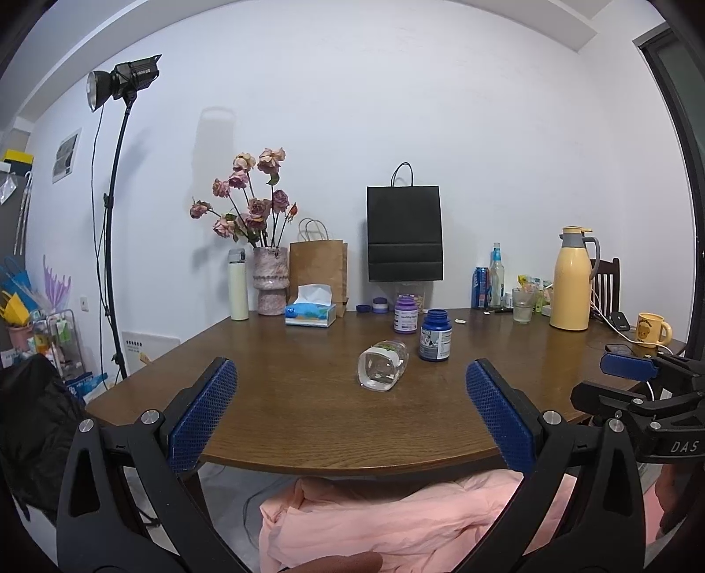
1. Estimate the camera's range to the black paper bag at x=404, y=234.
Around 89.5 centimetres.
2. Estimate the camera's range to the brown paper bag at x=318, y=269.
Around 95.4 centimetres.
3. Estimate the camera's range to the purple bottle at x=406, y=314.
Around 71.5 centimetres.
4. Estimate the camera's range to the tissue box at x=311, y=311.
Around 78.8 centimetres.
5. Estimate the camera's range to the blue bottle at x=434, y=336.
Around 51.0 centimetres.
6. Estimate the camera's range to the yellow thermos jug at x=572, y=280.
Around 60.7 centimetres.
